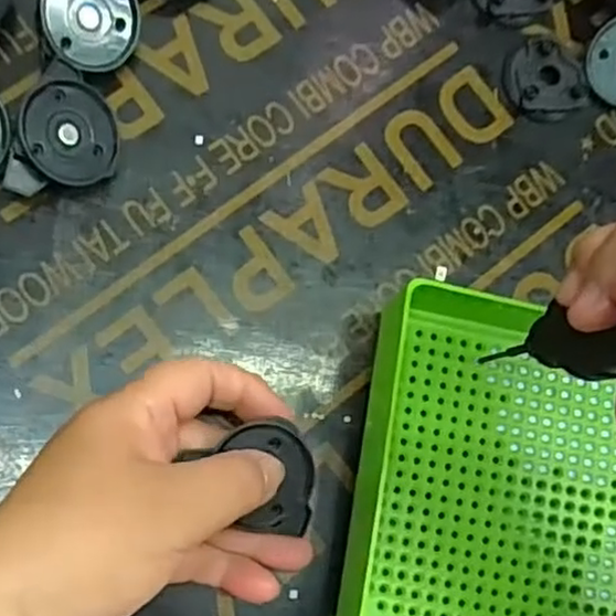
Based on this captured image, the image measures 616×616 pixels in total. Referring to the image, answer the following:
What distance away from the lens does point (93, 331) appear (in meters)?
0.310

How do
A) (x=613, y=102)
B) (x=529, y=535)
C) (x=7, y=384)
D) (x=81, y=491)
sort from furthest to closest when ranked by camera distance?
(x=613, y=102) > (x=529, y=535) > (x=7, y=384) > (x=81, y=491)

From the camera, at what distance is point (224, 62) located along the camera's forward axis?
35.8cm

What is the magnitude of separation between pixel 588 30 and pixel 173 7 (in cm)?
20.6

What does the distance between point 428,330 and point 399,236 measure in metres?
0.049

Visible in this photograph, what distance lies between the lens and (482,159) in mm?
383

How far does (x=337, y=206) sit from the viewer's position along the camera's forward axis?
1.164 ft

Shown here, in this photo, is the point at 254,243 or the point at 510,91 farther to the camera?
the point at 510,91

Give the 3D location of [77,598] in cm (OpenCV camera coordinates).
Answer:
(-6.9, 8.8, 20.7)

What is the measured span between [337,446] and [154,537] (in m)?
0.120

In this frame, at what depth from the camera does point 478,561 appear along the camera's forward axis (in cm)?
31.9

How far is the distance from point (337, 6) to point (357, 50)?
25 millimetres

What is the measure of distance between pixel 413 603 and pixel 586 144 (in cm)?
24.2

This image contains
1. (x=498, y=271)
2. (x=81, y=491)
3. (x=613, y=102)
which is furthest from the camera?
(x=613, y=102)

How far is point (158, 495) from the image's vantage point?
0.759 feet

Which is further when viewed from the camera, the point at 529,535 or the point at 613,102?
the point at 613,102

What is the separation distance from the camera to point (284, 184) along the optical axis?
0.351 meters

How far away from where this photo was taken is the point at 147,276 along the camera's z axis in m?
0.322

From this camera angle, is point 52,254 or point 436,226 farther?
point 436,226

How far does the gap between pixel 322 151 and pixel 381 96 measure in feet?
0.136

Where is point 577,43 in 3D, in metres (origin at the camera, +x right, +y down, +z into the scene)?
(0.129, -0.127, 0.406)

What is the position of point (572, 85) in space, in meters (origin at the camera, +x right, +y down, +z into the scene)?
(0.126, -0.105, 0.398)

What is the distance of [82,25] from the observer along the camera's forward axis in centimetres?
32.3
